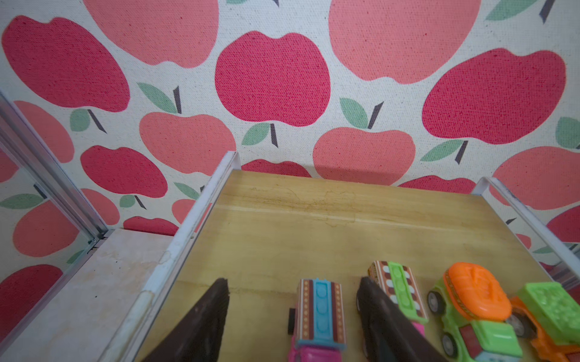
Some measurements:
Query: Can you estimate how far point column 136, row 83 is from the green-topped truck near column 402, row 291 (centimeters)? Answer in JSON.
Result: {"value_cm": 45}
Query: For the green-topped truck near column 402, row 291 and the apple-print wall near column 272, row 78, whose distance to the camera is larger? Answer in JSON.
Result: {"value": "apple-print wall"}
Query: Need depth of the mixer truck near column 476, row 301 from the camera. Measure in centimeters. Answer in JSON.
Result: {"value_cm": 11}
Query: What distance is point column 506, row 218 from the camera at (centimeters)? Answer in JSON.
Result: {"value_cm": 43}
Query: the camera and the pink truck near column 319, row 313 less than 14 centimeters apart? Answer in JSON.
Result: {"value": true}
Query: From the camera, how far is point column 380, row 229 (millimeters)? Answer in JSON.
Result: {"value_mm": 190}
